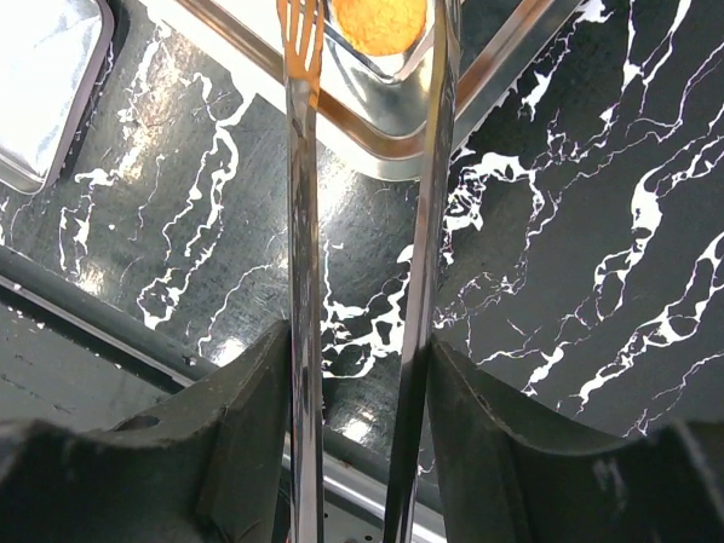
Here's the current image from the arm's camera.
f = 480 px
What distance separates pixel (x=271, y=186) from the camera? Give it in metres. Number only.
0.264
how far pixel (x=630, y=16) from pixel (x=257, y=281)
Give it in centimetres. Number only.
23.5
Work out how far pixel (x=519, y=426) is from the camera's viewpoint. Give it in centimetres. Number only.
7.4
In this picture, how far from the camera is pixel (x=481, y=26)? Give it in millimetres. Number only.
220
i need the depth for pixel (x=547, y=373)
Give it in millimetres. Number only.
296
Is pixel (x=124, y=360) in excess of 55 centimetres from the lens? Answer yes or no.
no
